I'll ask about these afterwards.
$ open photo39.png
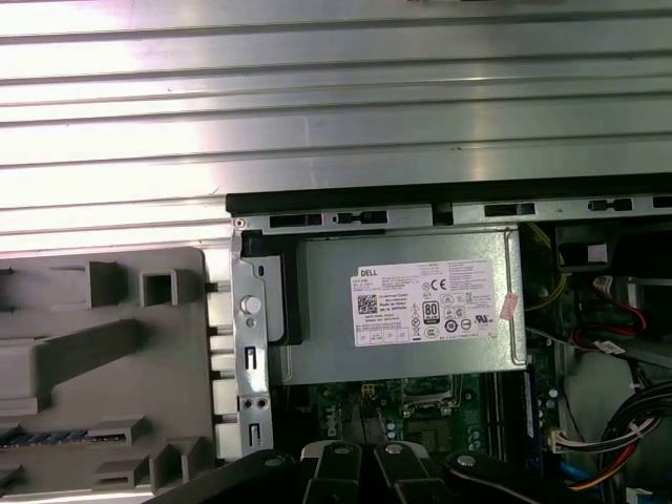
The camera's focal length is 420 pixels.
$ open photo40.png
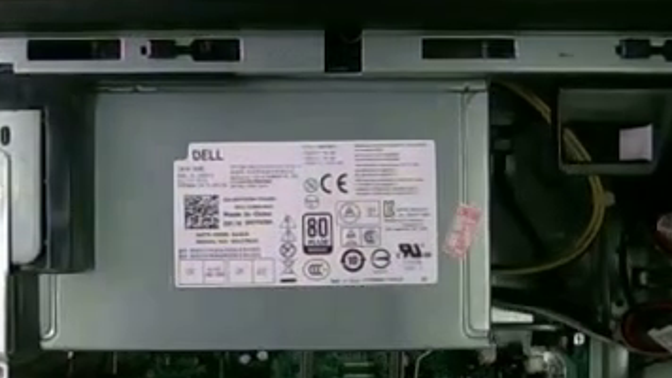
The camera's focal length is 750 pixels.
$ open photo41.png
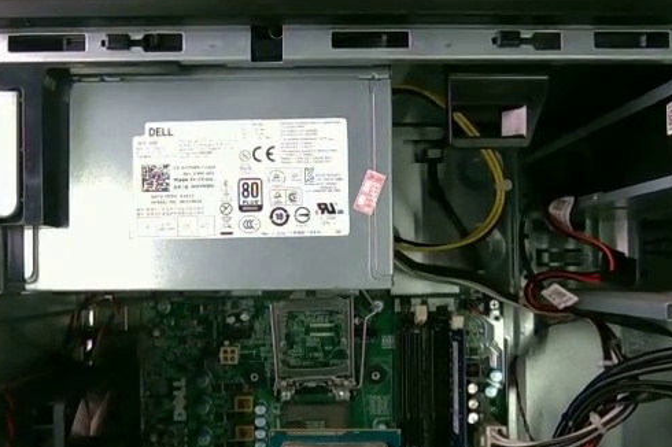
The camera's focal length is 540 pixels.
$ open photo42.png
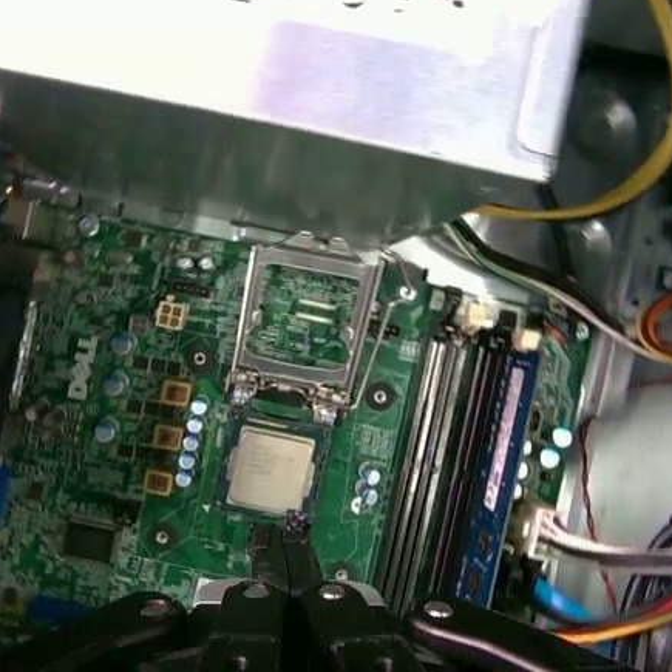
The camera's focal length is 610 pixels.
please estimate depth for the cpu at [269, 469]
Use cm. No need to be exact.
Depth: 25 cm.
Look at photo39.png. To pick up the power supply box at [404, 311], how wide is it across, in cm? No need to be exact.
Just about 8 cm.
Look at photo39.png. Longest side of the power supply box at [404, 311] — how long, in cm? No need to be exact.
12 cm.
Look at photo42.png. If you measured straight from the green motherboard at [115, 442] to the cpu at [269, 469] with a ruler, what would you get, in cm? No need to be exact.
They're about 6 cm apart.
